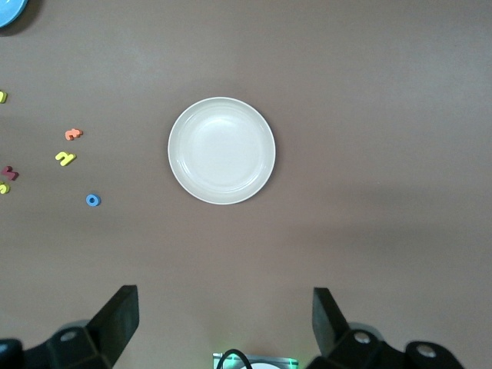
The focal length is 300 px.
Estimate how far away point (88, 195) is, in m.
0.607
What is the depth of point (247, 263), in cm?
62.7
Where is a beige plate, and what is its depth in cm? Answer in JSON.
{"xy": [221, 150], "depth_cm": 56.8}
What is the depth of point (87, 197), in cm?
60.8
